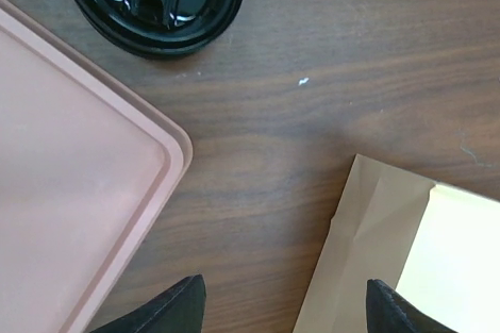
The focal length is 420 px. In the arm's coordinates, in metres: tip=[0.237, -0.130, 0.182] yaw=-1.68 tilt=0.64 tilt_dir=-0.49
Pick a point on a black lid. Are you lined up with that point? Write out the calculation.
Black lid: at (162, 6)
Spot straight below the gripper: (230, 192)
Gap right in the image ≈ -0.039 m
Gap up in the image ≈ 0.113 m
Image right, in the arm's axes = (cos(yaw), sin(yaw)) = (cos(-1.68), sin(-1.68)) = (-0.109, -0.994)
Image up, in the arm's axes = (-sin(yaw), cos(yaw)) = (0.994, -0.109)
Move = gap right * image right + gap up * image up = -0.039 * (-0.109, -0.994) + 0.113 * (0.994, -0.109) = (0.117, 0.026) m
Target = tip + move = (0.237, -0.130) + (0.117, 0.026) = (0.354, -0.104) m
Length of the move = sqrt(0.117^2 + 0.026^2) = 0.120 m
Lined up (within 0.02 m)? 0.120 >= 0.02, so no
